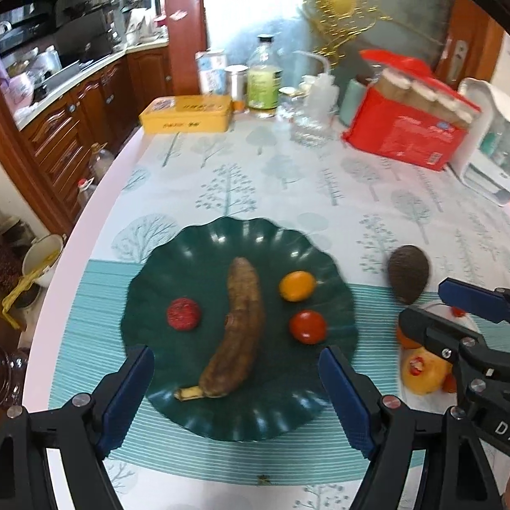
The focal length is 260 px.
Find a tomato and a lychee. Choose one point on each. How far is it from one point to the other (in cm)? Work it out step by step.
Tomato: pixel (308, 327), depth ≈ 23.6 cm
Lychee: pixel (184, 314), depth ≈ 24.2 cm
Gap in the image plane ≈ 11.9 cm
Depth gap = 24.2 - 23.6 = 0.6 cm
Distance = √(gap in the image plane² + depth gap²) = √(11.9² + 0.6²) = 11.9 cm
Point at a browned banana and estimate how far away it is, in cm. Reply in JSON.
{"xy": [239, 329], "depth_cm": 22.3}
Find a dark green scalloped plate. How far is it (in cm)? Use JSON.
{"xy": [169, 258], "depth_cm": 28.2}
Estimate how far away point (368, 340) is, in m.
0.257
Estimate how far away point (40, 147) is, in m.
0.814
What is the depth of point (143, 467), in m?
0.194
